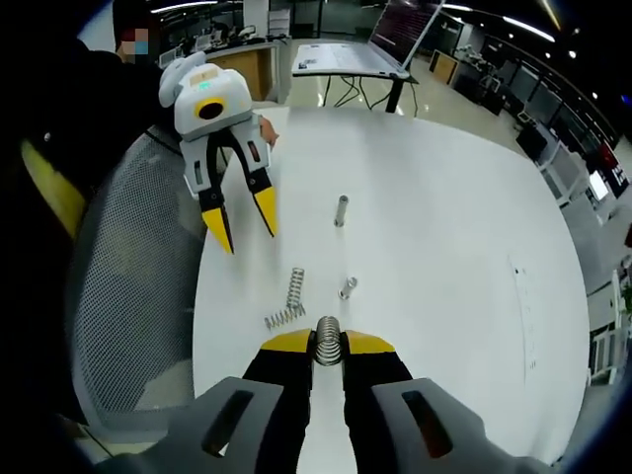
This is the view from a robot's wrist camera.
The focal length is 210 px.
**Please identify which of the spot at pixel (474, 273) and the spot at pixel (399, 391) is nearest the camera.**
The spot at pixel (399, 391).

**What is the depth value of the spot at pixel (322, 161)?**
38.2 centimetres.

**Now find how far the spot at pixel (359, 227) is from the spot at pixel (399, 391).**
27.6 centimetres.

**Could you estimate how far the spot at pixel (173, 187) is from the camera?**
25.3 centimetres.

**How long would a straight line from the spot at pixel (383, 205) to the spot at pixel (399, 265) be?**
10.7 centimetres.

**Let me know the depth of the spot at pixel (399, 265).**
29.2 centimetres.

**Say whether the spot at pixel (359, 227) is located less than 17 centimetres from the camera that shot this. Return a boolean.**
False

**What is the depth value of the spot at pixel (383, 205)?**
34.0 centimetres.

